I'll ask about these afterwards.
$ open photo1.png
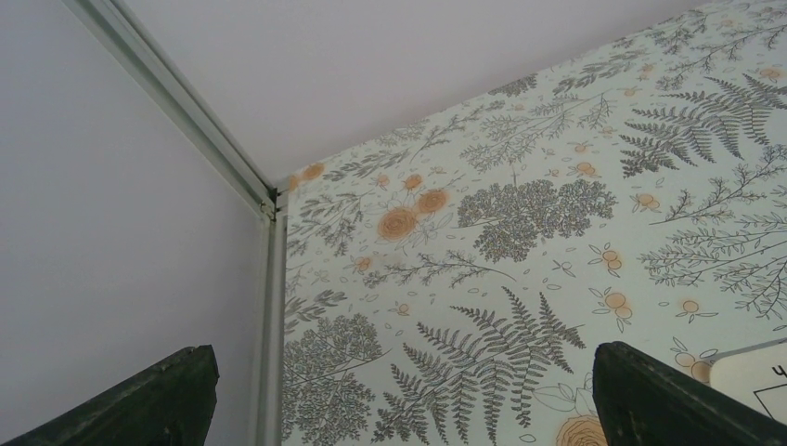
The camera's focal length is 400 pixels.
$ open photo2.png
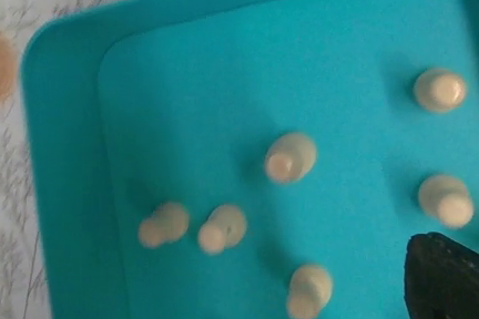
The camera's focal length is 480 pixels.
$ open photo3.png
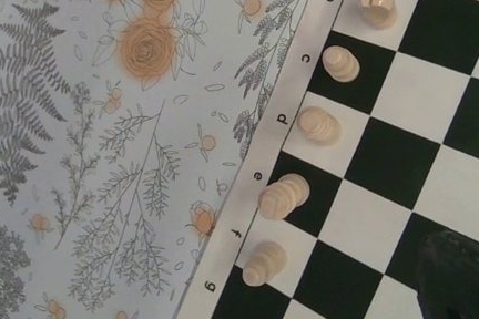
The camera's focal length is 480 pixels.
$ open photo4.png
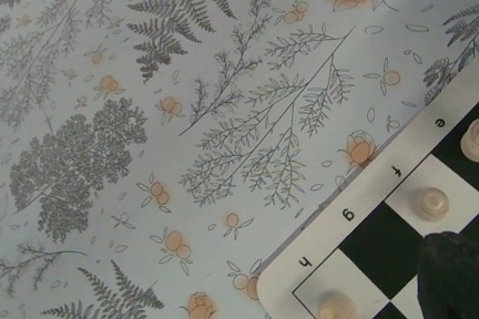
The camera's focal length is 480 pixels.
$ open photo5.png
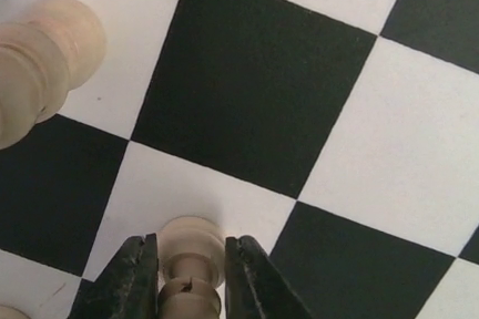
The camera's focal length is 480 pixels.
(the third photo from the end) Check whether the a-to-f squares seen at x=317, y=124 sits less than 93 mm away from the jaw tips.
No

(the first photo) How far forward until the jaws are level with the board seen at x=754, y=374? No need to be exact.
96 mm forward.

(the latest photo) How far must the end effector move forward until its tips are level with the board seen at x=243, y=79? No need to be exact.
13 mm more.

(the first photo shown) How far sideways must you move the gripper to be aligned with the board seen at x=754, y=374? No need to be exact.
Best guess: 197 mm to the right.

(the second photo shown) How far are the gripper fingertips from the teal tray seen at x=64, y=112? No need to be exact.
About 114 mm from the teal tray seen at x=64, y=112.

